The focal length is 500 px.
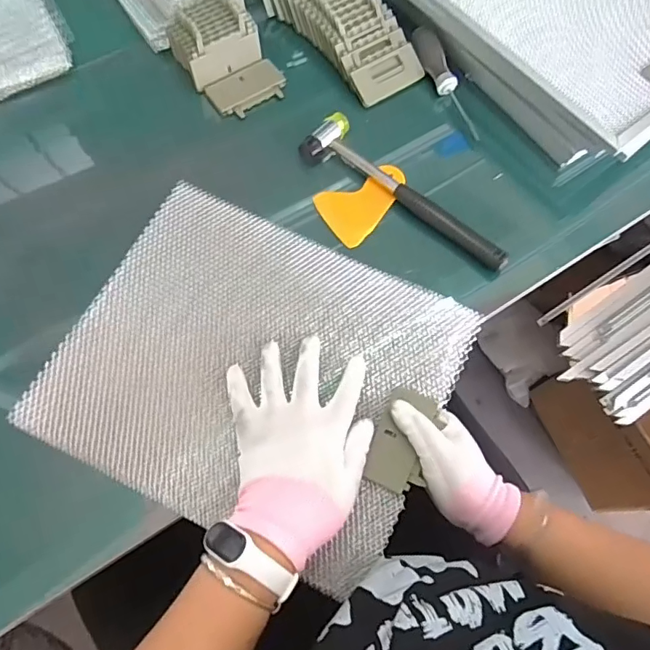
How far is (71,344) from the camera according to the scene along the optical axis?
44.5 centimetres

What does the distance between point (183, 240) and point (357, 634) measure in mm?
363

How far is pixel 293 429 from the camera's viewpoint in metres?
0.41

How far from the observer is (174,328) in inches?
18.25

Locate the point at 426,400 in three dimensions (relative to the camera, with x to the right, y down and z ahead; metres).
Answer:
(0.091, 0.068, 0.447)

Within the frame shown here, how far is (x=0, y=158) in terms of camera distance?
3.396 feet

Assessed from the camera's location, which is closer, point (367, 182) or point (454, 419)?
point (454, 419)

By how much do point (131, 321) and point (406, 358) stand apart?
256mm

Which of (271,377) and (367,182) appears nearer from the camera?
(271,377)

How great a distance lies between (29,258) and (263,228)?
70.3 cm

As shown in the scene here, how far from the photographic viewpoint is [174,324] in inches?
18.26

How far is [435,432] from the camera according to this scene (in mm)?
422

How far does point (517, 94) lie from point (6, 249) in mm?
912

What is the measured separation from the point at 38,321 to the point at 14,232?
175mm

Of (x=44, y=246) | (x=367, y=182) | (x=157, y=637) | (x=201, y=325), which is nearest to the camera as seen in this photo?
(x=157, y=637)

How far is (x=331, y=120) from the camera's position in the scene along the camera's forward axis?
20.96 inches

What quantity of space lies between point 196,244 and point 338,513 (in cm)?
28.2

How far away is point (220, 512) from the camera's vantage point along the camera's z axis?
0.42 meters

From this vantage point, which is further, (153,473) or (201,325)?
(201,325)

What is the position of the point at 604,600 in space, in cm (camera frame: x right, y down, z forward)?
(20.7, 20.5, 37.2)

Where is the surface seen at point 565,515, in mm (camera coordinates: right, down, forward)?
(198, 157, 413)

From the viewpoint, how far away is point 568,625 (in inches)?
10.18

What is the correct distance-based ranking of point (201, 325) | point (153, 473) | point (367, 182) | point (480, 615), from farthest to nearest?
point (367, 182) > point (201, 325) > point (153, 473) > point (480, 615)
